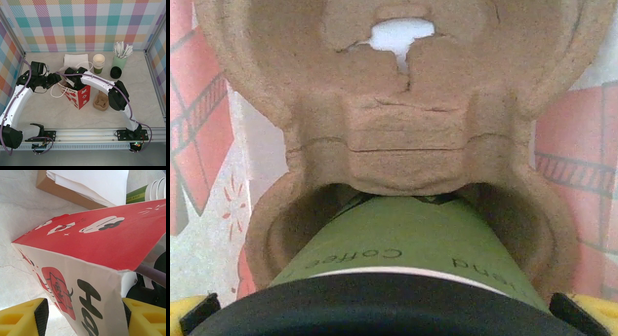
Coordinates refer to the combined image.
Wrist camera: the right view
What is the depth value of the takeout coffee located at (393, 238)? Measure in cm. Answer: 7.7 cm
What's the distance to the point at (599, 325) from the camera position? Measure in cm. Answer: 7.4 cm
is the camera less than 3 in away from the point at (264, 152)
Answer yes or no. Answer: No
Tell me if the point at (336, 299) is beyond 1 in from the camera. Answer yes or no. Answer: Yes
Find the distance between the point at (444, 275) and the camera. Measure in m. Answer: 0.063 m
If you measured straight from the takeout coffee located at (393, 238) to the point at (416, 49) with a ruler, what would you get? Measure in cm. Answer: 8.0 cm
